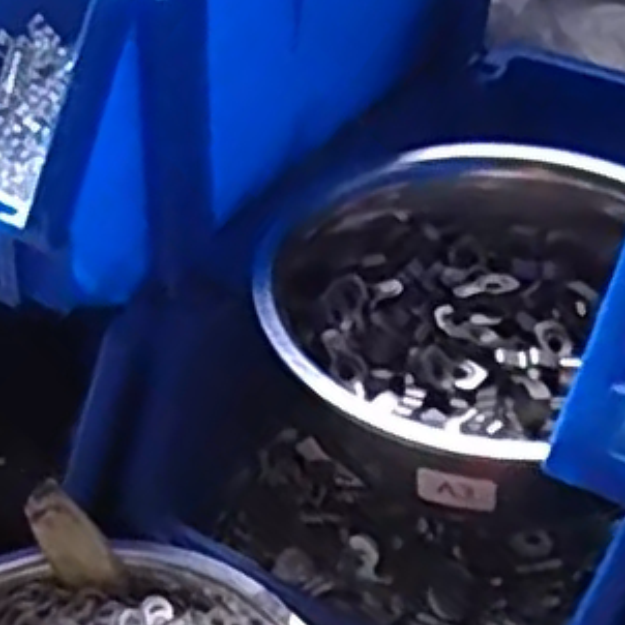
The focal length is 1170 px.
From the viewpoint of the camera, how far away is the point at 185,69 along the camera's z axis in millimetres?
428

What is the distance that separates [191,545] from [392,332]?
0.128 metres

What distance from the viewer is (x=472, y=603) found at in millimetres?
488

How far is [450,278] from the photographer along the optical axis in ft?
1.821

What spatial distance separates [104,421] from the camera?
47.7 cm

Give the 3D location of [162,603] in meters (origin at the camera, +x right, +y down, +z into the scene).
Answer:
(-0.061, 0.118, 0.466)

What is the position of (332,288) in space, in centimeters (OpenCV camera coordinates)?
(0.8, -1.0, 52.5)

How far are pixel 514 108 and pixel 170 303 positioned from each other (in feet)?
0.906

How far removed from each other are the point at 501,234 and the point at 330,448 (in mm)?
134

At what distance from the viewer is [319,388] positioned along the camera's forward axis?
44.9cm

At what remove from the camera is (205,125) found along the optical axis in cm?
45.0

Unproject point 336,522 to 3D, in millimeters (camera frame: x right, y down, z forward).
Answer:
(11, 96, 532)

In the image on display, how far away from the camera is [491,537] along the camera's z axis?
52.3 centimetres

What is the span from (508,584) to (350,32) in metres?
0.254

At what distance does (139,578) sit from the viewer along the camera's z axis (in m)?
0.474

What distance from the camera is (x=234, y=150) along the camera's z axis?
491mm

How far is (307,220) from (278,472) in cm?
12.0
